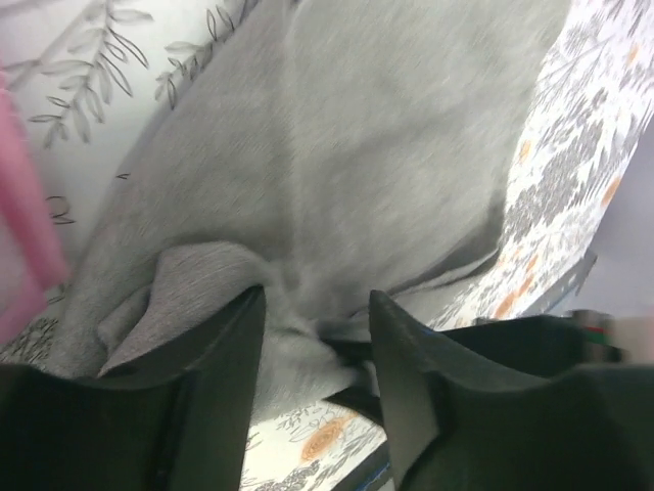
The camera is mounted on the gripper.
Report the depth value at pixel x=64, y=375. [centimetres]
=> 12.5 cm
Find the depth of pixel x=238, y=367. [centimetres]
=> 10.6 cm
depth from camera for pixel x=260, y=125
[centimetres]
=> 12.8 cm
How far is pixel x=287, y=35 from me, looking through this camera? [centimetres]
=> 12.2 cm
In terms of distance from the camera, does pixel x=228, y=201 exceed pixel x=121, y=43?
=> yes
